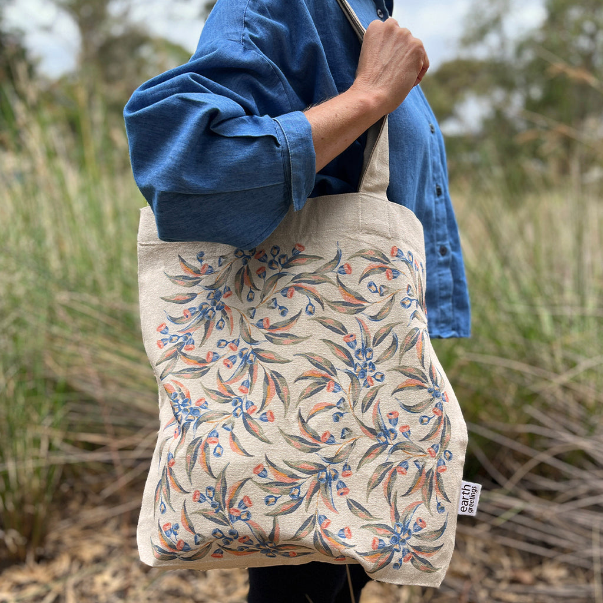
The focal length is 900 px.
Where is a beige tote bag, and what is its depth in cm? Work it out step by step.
Position in the image: (300, 393)
Endpoints: (304, 559), (369, 132)
Size in the image = √((369 - 304)² + (559 - 132)²) = 432 px
Real size ≈ 49.0 cm
Distance = focal length × real size / size in the image = 900 × 49.0 / 432 = 102.1 cm
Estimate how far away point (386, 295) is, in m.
1.023
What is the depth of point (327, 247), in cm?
103.4
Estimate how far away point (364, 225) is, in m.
1.033
